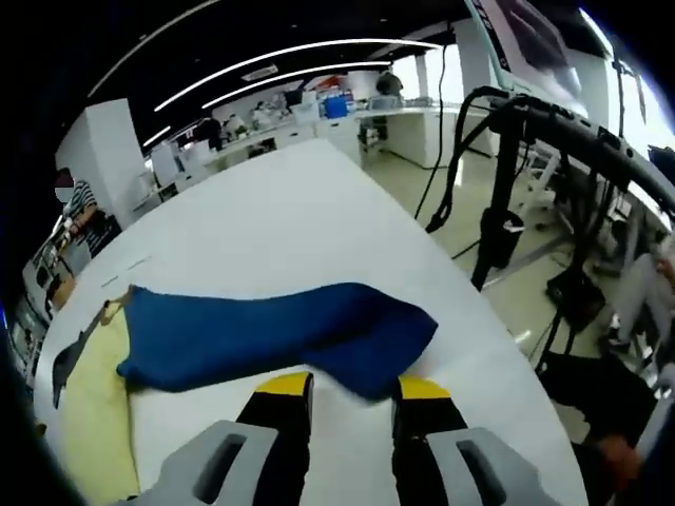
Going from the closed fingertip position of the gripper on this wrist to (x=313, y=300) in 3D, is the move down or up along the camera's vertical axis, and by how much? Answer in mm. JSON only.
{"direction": "up", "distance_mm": 35}

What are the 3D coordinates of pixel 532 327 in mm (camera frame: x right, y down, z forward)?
(923, 281, 822)

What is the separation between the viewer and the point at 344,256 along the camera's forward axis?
0.20m

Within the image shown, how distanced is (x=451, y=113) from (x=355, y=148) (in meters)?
1.30

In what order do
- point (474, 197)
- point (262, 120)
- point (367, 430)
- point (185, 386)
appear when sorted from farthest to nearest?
1. point (262, 120)
2. point (474, 197)
3. point (185, 386)
4. point (367, 430)

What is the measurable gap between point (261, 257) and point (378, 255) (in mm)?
122

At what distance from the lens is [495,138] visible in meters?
2.25

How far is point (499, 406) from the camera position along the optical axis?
3.51 inches

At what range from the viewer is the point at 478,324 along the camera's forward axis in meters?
0.13

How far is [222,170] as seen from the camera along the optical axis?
7.160 feet

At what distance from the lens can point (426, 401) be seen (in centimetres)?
7.6

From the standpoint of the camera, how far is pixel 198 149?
5.525 ft

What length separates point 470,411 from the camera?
0.09m

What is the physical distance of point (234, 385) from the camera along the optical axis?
0.12 metres

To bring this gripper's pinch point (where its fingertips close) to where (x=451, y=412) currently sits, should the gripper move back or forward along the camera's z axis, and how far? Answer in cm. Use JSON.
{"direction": "back", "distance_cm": 6.2}

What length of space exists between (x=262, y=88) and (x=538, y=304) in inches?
237.89

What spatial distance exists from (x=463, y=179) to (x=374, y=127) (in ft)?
5.81

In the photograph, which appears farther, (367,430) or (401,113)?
(401,113)

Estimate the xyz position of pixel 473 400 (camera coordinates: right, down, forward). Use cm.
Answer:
(7.0, 7.3, 9.7)

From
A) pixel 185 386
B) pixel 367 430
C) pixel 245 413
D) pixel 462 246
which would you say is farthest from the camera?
pixel 462 246

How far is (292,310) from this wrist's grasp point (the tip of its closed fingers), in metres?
0.06

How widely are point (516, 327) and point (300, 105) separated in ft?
7.87

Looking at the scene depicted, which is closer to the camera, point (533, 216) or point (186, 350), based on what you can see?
point (186, 350)

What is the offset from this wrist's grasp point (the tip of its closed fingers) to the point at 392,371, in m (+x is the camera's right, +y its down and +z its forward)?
(0.012, -0.001, -0.017)

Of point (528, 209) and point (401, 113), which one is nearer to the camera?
point (528, 209)

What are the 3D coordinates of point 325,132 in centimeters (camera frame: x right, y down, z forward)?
(-22.8, -135.6, 186.5)

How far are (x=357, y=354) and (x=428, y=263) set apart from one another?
10.0 centimetres
